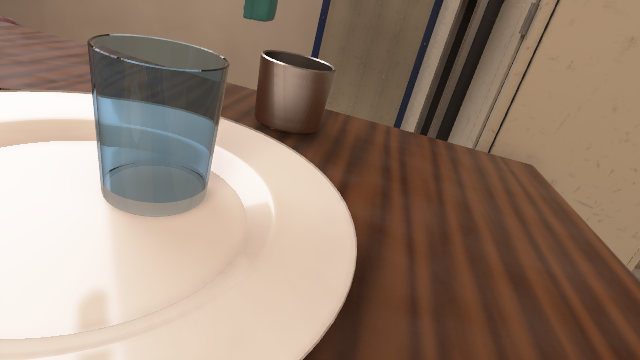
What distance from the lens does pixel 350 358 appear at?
0.493ft

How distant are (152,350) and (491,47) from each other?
1.774 feet

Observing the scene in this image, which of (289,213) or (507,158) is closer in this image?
(289,213)

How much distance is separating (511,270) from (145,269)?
201 millimetres

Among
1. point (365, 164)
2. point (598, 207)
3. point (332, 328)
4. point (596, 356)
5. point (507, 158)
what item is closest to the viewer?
point (332, 328)

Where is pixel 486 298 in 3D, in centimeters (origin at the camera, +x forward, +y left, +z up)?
(20.3, -8.7, -6.2)

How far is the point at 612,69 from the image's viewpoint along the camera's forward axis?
16.42 inches

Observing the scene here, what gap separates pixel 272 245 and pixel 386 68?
1071 millimetres

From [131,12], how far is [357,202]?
6.354ft

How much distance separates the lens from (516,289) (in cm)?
21.7

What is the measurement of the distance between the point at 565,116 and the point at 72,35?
215.2 centimetres

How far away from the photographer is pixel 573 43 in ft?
1.354

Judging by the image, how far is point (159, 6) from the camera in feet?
5.781

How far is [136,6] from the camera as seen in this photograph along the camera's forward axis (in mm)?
1777

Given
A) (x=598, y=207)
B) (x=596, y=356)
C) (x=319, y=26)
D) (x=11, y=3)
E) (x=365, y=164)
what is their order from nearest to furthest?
(x=596, y=356) → (x=365, y=164) → (x=598, y=207) → (x=319, y=26) → (x=11, y=3)

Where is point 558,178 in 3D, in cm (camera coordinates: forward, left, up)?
(47.4, -29.1, 0.2)

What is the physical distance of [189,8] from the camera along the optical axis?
1746 mm

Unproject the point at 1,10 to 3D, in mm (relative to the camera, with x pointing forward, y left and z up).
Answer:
(1881, 1540, 820)

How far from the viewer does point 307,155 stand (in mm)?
317

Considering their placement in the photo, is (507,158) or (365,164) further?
(507,158)

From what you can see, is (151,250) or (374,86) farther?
(374,86)

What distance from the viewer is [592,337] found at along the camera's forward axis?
0.195 meters

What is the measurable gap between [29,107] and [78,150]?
4.7 cm
